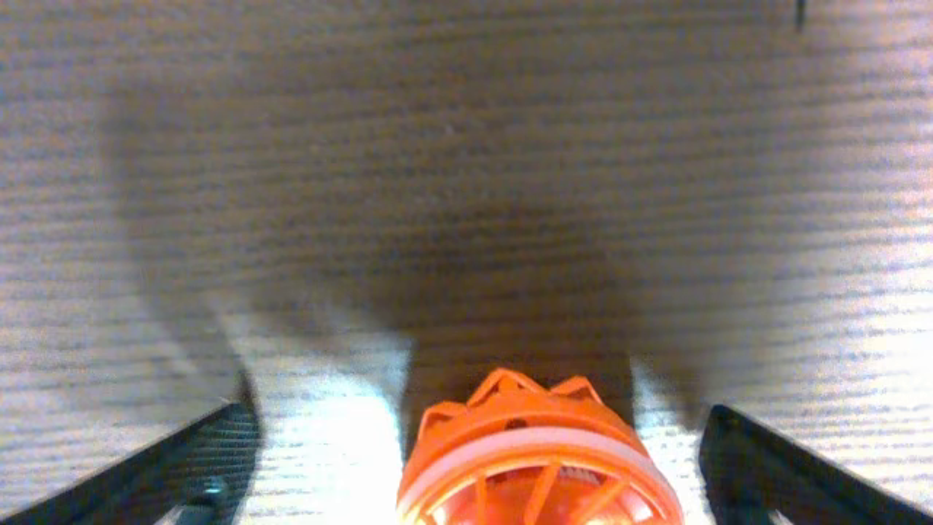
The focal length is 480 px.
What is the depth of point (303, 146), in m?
0.083
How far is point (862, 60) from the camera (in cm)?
8.1
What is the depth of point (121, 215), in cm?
8.5
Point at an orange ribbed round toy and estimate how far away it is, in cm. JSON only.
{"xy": [529, 457], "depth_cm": 7.6}
